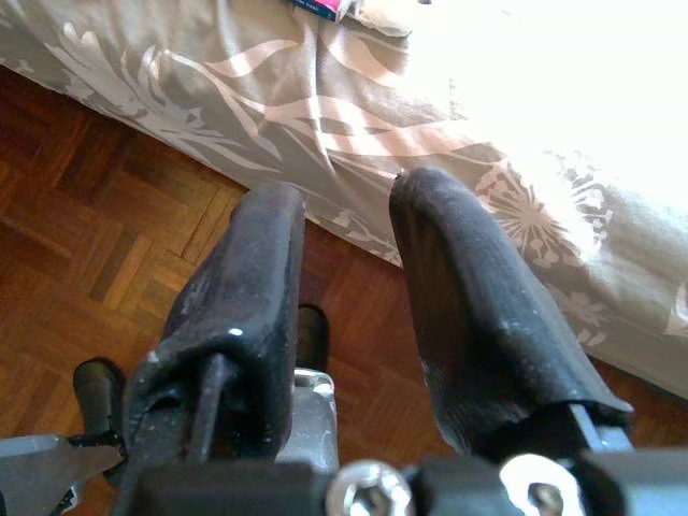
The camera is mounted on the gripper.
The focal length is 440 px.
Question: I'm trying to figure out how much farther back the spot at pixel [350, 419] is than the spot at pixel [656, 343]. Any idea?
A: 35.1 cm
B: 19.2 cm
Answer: A

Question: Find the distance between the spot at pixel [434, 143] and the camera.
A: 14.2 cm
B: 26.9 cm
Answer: B

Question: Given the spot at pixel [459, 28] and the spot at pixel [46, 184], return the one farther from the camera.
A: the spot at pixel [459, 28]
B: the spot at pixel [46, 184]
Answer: B

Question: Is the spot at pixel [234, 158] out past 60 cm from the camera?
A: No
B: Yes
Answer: A

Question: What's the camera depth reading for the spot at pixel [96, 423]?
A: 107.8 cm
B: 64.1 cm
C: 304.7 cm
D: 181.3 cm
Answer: B

